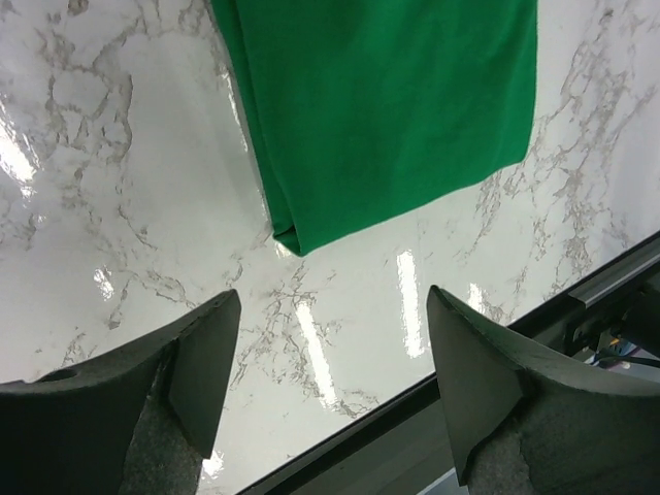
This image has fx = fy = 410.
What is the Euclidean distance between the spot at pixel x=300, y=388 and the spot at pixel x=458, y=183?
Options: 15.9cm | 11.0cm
15.9cm
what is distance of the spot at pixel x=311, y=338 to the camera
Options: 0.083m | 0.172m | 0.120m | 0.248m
0.248m
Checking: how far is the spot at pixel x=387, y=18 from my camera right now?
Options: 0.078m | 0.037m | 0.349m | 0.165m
0.165m
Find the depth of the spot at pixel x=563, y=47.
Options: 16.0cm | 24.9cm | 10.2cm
24.9cm
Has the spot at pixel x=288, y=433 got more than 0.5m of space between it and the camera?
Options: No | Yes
No
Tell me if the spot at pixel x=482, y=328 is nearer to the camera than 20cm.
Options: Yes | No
Yes
